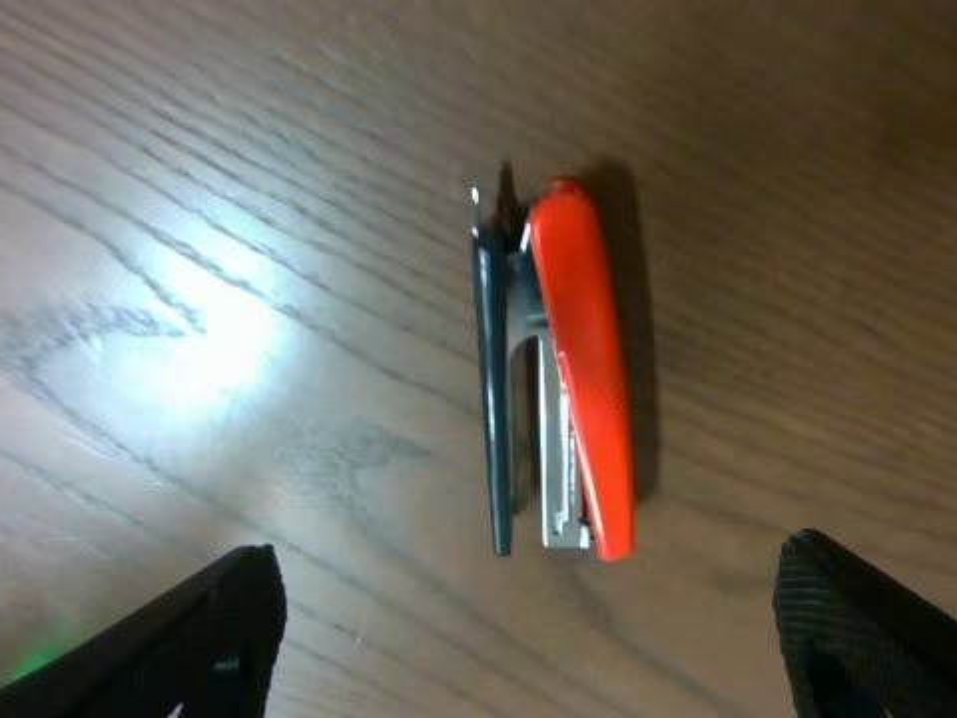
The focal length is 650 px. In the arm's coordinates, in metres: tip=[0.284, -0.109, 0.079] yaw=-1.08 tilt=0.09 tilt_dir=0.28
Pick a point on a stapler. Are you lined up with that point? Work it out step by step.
Stapler: at (575, 369)
Where the gripper would land: (516, 389)
Gap right in the image ≈ 0.014 m
Gap up in the image ≈ 0.009 m
Image right, in the arm's axes = (cos(yaw), sin(yaw)) = (cos(-1.08), sin(-1.08)) = (0.471, -0.882)
Image up, in the arm's axes = (-sin(yaw), cos(yaw)) = (0.882, 0.471)
Move = gap right * image right + gap up * image up = 0.014 * (0.471, -0.882) + 0.009 * (0.882, 0.471) = (0.015, -0.008) m
Goal = tip + move = (0.284, -0.109) + (0.015, -0.008) = (0.299, -0.117) m
Distance to move = sqrt(0.015^2 + (-0.008)^2) = 0.017 m
Lined up (within 0.02 m)? 0.017 < 0.02, so yes
